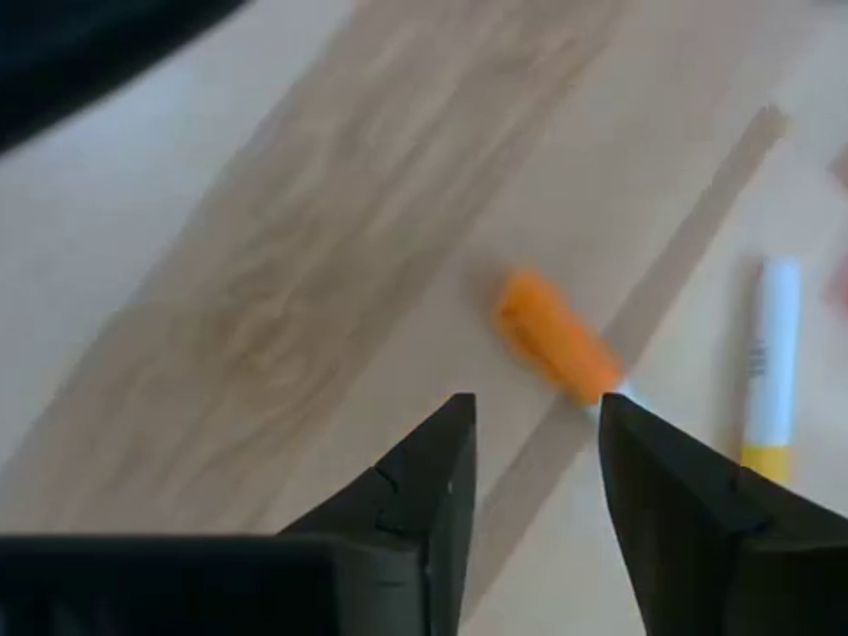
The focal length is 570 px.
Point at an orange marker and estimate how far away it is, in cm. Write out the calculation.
Position in the image: (546, 334)
Edges: (540, 371), (584, 327)
Size in pixels = √((584 - 540)² + (371 - 327)²) = 62 px
Actual size ≈ 1.5 cm
Distance = focal length × actual size / size in pixels = 570 × 1.5 / 62 = 13.8 cm
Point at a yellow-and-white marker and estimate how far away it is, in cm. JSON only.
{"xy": [765, 456], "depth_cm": 15.6}
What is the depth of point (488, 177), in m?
0.128
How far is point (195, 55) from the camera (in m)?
0.106
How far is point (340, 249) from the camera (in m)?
0.121
